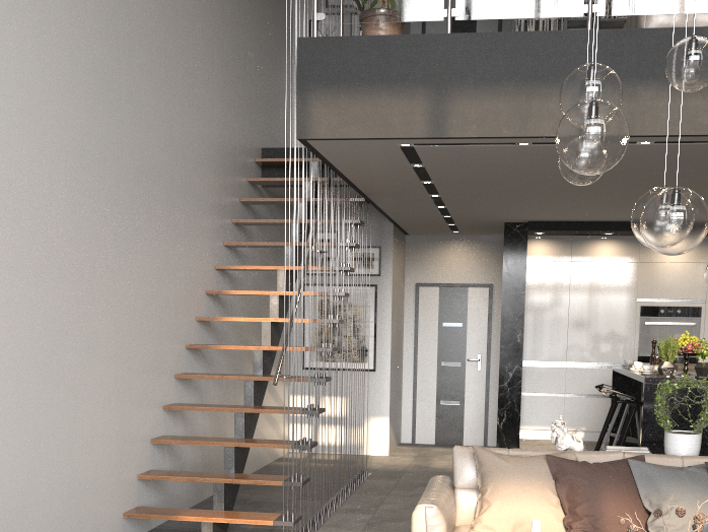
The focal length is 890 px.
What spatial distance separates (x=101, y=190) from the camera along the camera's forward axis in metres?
5.75

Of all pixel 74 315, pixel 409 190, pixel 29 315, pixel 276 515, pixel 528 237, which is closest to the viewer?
pixel 29 315

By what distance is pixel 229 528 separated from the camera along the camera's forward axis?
6345 mm

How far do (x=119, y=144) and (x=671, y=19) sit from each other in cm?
348

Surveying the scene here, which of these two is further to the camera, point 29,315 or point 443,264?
point 443,264

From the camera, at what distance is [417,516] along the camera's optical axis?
4295 millimetres

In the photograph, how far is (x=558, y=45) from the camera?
5541 millimetres

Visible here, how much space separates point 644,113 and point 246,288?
14.6 ft

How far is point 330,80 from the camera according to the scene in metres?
5.77

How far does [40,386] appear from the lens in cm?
489

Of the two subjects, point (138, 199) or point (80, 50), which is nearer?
point (80, 50)

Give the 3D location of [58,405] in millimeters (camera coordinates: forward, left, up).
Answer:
(5069, 1690, -792)

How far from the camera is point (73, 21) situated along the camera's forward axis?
5496 mm

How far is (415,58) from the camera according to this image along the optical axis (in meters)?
5.69

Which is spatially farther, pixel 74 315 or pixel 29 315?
pixel 74 315

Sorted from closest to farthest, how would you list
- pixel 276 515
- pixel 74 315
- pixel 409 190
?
pixel 74 315
pixel 276 515
pixel 409 190

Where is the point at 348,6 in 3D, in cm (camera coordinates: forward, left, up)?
(586, 3, 155)

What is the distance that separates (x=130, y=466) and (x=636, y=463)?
334cm

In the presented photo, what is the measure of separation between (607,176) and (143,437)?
3.90 m

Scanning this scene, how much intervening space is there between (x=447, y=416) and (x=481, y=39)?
6468 mm

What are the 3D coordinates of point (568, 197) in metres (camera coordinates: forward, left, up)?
(7.95, -1.87, 0.58)

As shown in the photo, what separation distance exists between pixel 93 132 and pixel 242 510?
3.11 meters

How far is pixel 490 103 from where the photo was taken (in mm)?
5590
